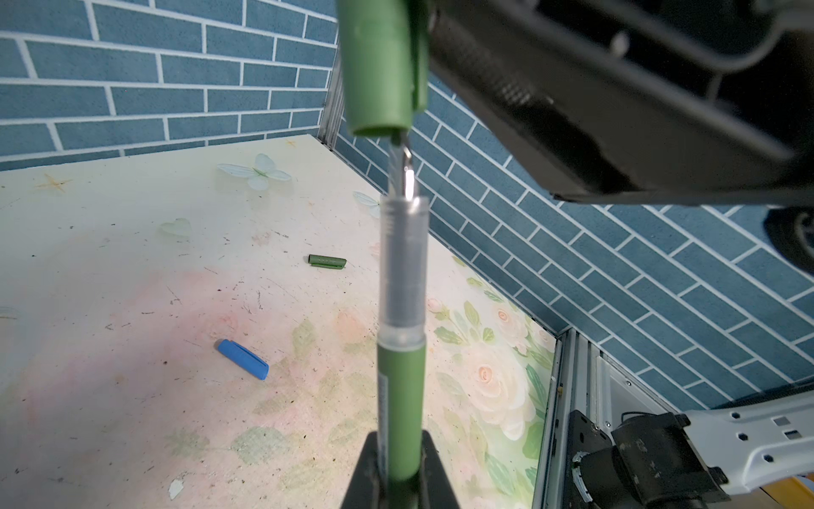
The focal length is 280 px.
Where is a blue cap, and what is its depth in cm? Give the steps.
Pixel: (230, 348)
Edge pixels: (221, 342), (267, 374)
Apparent size = sqrt((267 - 221)^2 + (374 - 342)^2) = 56 px
Real size: about 6.0 cm
Depth = focal length * real size / apparent size = 280 * 6.0 / 56 = 30.0 cm
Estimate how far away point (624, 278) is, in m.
0.539
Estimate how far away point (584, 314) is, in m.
0.605
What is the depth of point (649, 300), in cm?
53.3
